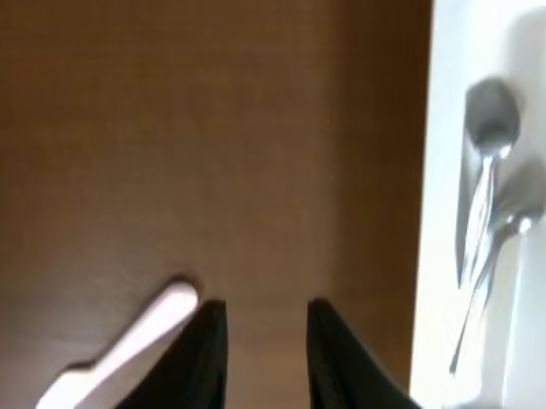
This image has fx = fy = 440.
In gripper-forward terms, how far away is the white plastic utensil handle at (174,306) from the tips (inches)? Approx. 5.7 inches.
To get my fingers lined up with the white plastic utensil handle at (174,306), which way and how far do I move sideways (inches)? 2.4 inches to the left.
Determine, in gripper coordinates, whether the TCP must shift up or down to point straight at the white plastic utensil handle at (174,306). Down.
